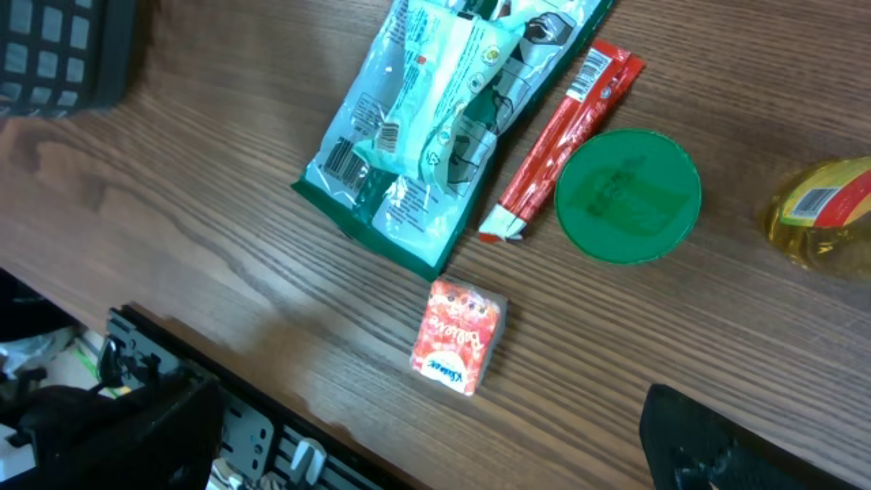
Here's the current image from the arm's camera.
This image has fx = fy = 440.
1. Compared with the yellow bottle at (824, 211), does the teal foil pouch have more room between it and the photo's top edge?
no
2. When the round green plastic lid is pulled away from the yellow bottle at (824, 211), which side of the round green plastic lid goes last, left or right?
right
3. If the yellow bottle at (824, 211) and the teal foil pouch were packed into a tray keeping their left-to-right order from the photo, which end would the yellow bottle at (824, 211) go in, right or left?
right
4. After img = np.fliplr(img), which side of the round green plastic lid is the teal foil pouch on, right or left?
right
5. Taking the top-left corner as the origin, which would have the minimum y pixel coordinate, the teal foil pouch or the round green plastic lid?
the teal foil pouch
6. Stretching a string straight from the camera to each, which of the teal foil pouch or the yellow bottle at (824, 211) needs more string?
the teal foil pouch
